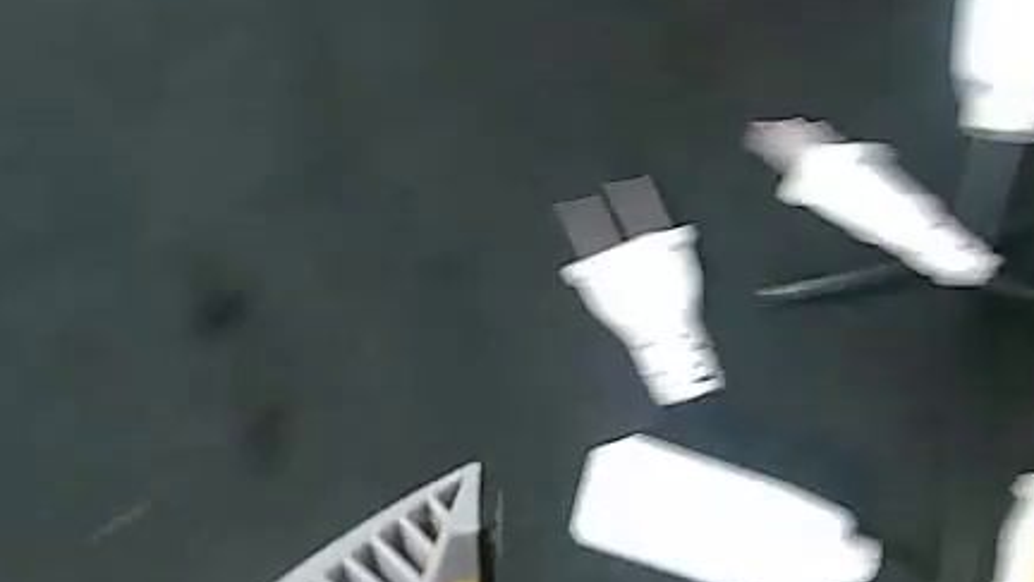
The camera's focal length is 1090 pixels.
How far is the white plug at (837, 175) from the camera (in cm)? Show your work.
True size ≈ 6.4 cm
Endpoints: (749, 129), (999, 260)
Size in pixels = √((999 - 749)² + (260 - 129)²) = 282 px
Depth = focal length × true size / size in pixels = 1090 × 6.4 / 282 = 24.7 cm
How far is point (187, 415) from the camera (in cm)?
28.8
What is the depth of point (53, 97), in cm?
31.4
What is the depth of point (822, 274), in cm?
25.3
